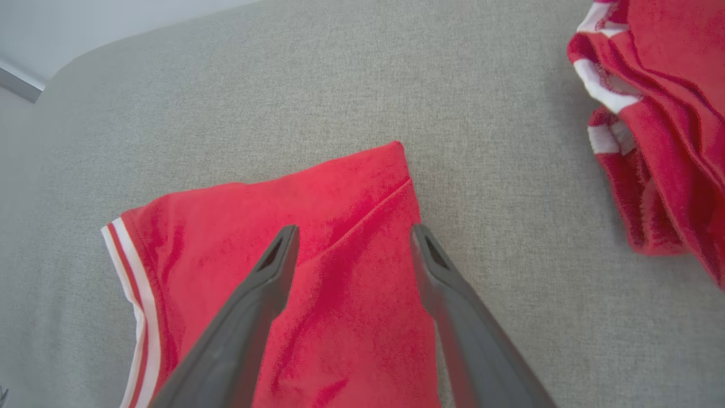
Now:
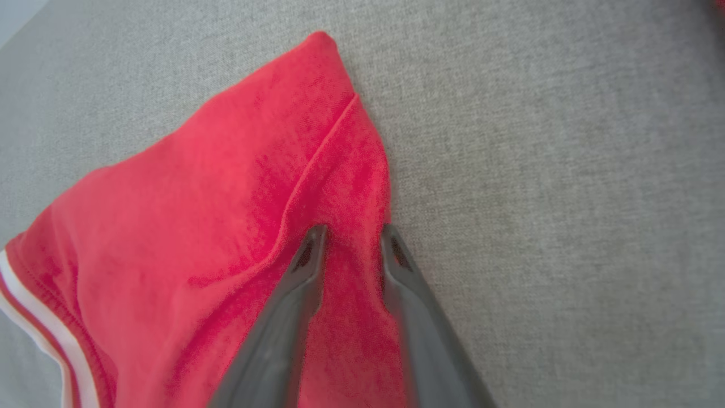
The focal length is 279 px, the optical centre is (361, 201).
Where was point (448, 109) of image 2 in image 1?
[460, 200]
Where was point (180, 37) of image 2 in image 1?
[289, 107]
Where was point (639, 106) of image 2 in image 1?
[563, 222]
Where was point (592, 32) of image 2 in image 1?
[544, 177]
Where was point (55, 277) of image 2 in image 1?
[158, 248]
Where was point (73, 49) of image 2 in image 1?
[188, 82]
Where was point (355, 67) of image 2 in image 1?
[409, 162]
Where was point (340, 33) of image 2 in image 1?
[403, 140]
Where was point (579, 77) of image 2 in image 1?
[533, 200]
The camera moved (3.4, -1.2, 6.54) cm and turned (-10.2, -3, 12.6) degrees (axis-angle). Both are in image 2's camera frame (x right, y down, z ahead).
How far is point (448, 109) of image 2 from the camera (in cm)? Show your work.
In image 1: (460, 200)
Lens distortion: small
Corrected for the turn = (460, 200) rotated by (10.2, 3, -12.6) degrees = (471, 125)
Shift in x = 471 - 448 = 23 px
Pixels from centre = 471 - 361 = 110 px
Depth = (focal length * move right - pixels from centre * move ahead) / shift = (279 * 3.4 - 110 * 6.54) / 23 = (948.6 - 719.4) / 23 = 229.2 / 23 = 10.0 cm
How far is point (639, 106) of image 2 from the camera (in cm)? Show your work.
In image 1: (563, 222)
Lens distortion: too large to triangulate
Depth by eye: about 8.1 cm
